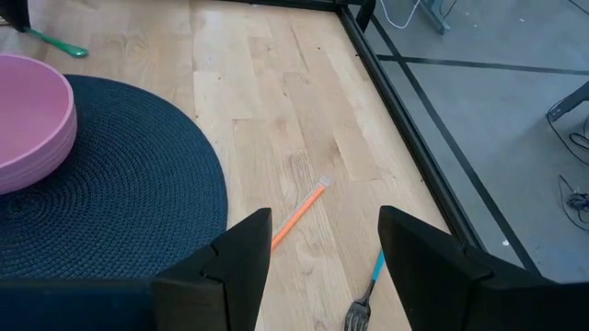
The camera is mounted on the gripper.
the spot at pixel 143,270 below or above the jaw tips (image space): below
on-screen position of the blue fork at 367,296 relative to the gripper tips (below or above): below
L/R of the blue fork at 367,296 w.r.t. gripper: right
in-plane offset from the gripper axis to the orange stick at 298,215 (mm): left by 8 / down by 118
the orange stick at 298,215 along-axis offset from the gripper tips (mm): 208
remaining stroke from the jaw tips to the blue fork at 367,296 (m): 0.144
